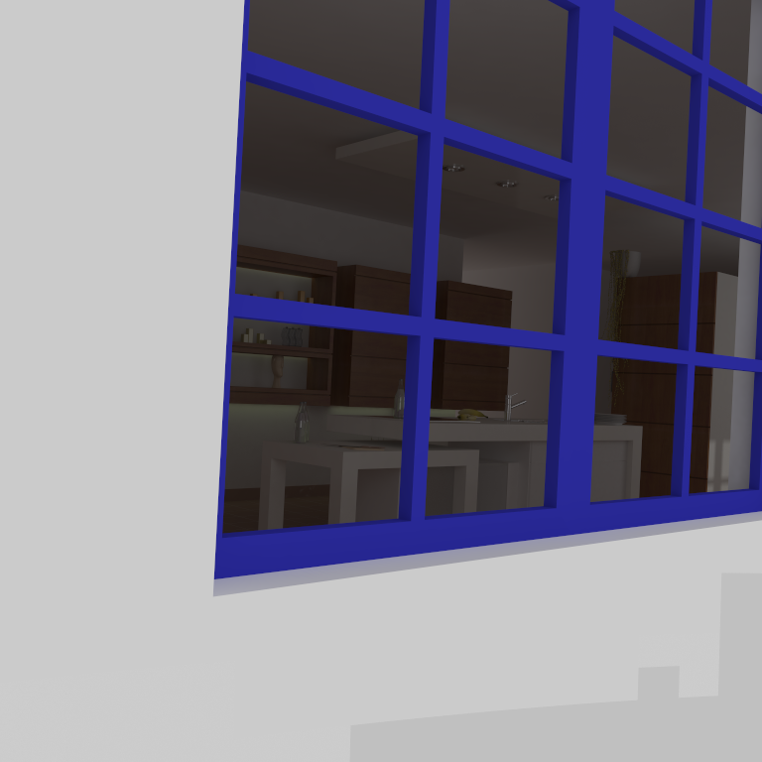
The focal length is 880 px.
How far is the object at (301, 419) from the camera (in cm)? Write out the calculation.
Opposite edges: (302, 401), (301, 443)
Actual span ≈ 23.2 cm
Span in pixels = √((302 − 301)² + (443 − 401)²) = 42 px
Depth = focal length × actual span / span in pixels = 880 × 23.2 / 42 = 486.1 cm
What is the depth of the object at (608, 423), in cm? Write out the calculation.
Opposite edges: (595, 422), (625, 423)
Actual span ≈ 20.9 cm
Span in pixels = √((625 − 595)² + (423 − 422)²) = 30 px
Depth = focal length × actual span / span in pixels = 880 × 20.9 / 30 = 613.1 cm
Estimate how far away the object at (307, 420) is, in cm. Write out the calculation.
Opposite edges: (306, 403), (307, 442)
Actual span ≈ 22.4 cm
Span in pixels = √((307 − 306)² + (442 − 403)²) = 39 px
Depth = focal length × actual span / span in pixels = 880 × 22.4 / 39 = 505.4 cm
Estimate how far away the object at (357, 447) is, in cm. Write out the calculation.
Opposite edges: (330, 444), (384, 448)
Actual span ≈ 29.6 cm
Span in pixels = √((384 − 330)² + (448 − 444)²) = 54 px
Depth = focal length × actual span / span in pixels = 880 × 29.6 / 54 = 482.4 cm
